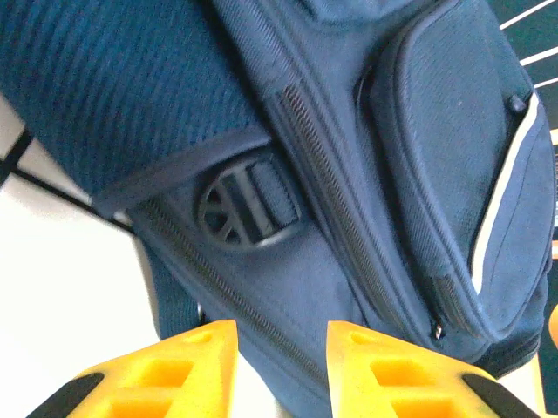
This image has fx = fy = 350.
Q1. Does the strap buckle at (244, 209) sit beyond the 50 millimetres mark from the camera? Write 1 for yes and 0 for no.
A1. 1

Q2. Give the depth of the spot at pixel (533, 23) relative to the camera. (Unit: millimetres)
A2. 453 millimetres.

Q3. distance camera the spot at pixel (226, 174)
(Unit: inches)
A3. 4.5 inches.

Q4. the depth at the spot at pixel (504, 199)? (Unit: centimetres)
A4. 19.2 centimetres.

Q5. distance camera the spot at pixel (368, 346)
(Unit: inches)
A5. 2.9 inches.

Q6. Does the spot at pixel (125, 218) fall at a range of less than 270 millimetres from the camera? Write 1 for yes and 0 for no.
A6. 1

